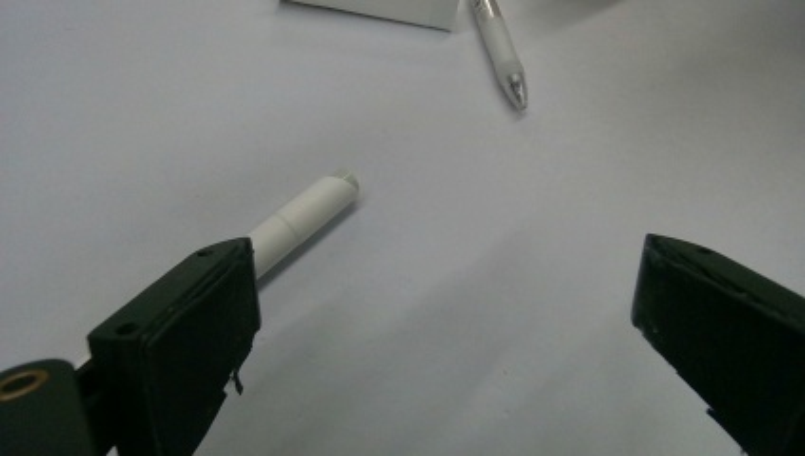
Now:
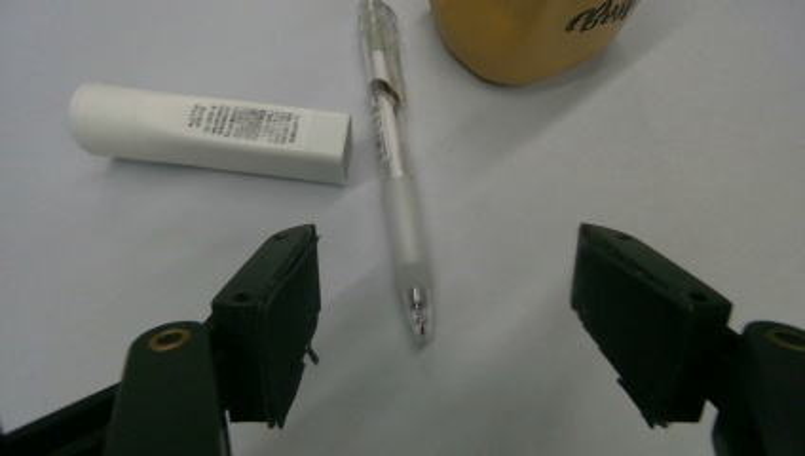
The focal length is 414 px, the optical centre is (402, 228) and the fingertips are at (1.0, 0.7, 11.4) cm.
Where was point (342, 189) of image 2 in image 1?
[448, 33]
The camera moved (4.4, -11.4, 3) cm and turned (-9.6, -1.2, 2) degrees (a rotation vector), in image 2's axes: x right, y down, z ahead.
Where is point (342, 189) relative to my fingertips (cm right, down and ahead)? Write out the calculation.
In image 1: (448, 33)
Lens distortion: small
With the camera's turn undone = (448, 33) rotated by (9.6, 1.2, -2) degrees = (453, -63)
Shift in y = -63 - 189 = -252 px
Pixels from centre = -63 - 228 = -291 px
Depth = (focal length × move down - pixels from centre × move ahead) / shift = (414 × (-11.4) - (-291) × 3) / (-252) = (-4719.6 - (-873)) / (-252) = -3846.6 / (-252) = 15.3 cm
Right of the camera = (x - centre x) × depth / focal length = (342 - 402) × 15.3 / 414 = -2.2 cm
Down from the camera = (y - centre y) × depth / focal length = (189 - 228) × 15.3 / 414 = -1.4 cm
From the fingertips = (right, down, depth) - fingertips = (-2.2, -1.4, 15.3) - (1.0, 0.7, 11.4) = (-3.2, -2.1, 3.9) cm
Between the fingers? no
